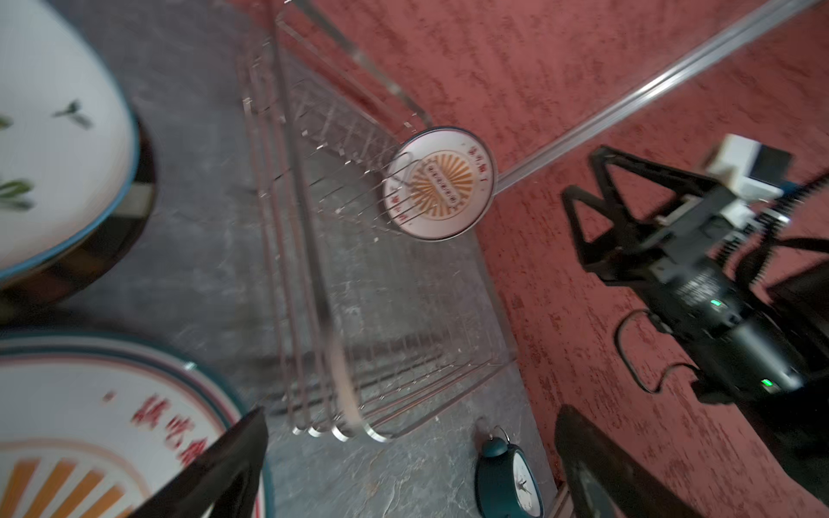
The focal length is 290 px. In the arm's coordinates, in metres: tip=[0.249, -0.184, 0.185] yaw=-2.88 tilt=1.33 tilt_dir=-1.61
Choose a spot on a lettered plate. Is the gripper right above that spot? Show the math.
Lettered plate: pixel (441, 173)
Where the gripper would land: (183, 478)
Gap right in the image: about 0.156 m
Gap up in the image: about 0.375 m
Image right, in the arm's axes = (cos(yaw), sin(yaw)) = (cos(-2.88), sin(-2.88)) = (-0.966, -0.259)
Image up, in the arm's axes = (-sin(yaw), cos(yaw)) = (0.259, -0.966)
Move = gap right * image right + gap up * image up = 0.156 * (-0.966, -0.259) + 0.375 * (0.259, -0.966) = (-0.054, -0.403) m
Goal = tip + move = (0.249, -0.184) + (-0.054, -0.403) = (0.195, -0.587) m
Length of the move = sqrt((-0.054)^2 + (-0.403)^2) = 0.407 m
Lined up (within 0.02 m)? 0.407 >= 0.02, so no
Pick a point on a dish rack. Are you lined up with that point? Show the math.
Dish rack: pixel (387, 344)
Where the gripper would land: (183, 478)
Gap right in the image: about 0.168 m
Gap up in the image: about 0.145 m
Image right, in the arm's axes = (cos(yaw), sin(yaw)) = (cos(-2.88), sin(-2.88)) = (-0.966, -0.259)
Image up, in the arm's axes = (-sin(yaw), cos(yaw)) = (0.259, -0.966)
Move = gap right * image right + gap up * image up = 0.168 * (-0.966, -0.259) + 0.145 * (0.259, -0.966) = (-0.125, -0.184) m
Goal = tip + move = (0.249, -0.184) + (-0.125, -0.184) = (0.124, -0.368) m
Length of the move = sqrt((-0.125)^2 + (-0.184)^2) = 0.222 m
Lined up (within 0.02 m)? 0.222 >= 0.02, so no
